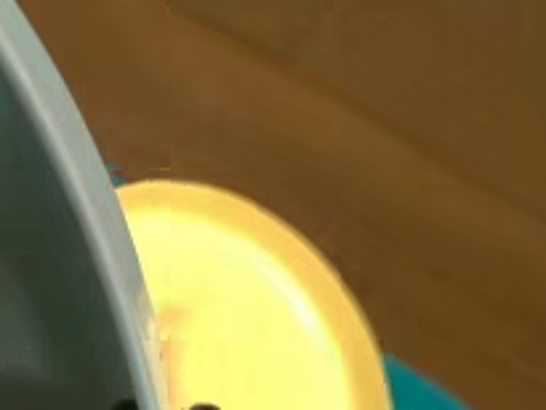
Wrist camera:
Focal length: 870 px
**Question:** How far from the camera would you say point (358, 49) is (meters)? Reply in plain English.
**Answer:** Point (358, 49) has a depth from the camera of 0.610 meters.

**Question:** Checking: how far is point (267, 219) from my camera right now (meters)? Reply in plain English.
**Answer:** Looking through the camera, point (267, 219) is about 0.496 meters away.

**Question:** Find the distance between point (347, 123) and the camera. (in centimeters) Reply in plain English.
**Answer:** Measured from the camera, point (347, 123) is 62.5 centimeters away.

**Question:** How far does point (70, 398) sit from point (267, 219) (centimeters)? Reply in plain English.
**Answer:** The direct distance between point (267, 219) and point (70, 398) works out to 39.1 centimeters.

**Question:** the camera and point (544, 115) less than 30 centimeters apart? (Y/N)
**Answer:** N.

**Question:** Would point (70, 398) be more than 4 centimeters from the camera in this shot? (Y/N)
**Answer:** Y.

